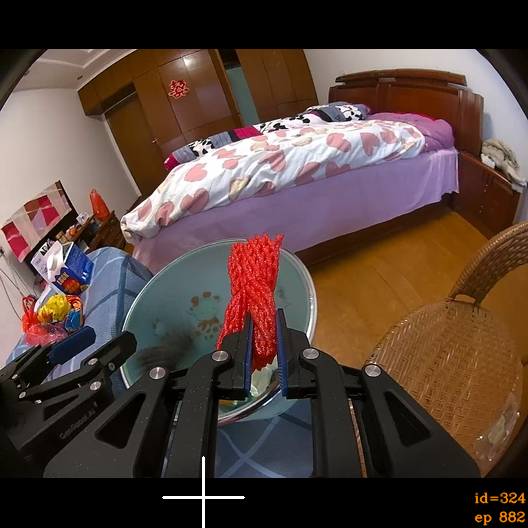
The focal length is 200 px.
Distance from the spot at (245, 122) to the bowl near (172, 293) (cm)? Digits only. 321.3
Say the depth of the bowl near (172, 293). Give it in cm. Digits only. 26.9
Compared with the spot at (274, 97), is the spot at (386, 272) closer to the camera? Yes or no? yes
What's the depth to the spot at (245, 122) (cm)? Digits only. 257.2
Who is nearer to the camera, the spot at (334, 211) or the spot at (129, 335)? spot at (129, 335)
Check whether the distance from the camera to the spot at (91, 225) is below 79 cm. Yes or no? no
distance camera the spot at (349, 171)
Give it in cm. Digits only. 68.7
